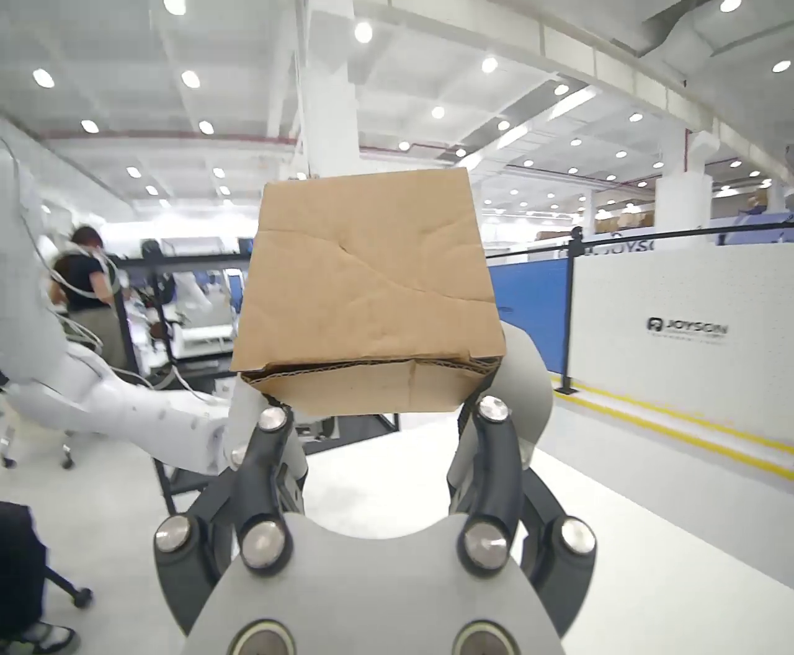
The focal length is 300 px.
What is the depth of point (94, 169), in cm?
509.5
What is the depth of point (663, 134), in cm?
422.0
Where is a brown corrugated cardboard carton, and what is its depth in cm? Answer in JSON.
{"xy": [370, 307], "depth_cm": 8.8}
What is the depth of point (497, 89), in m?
3.82
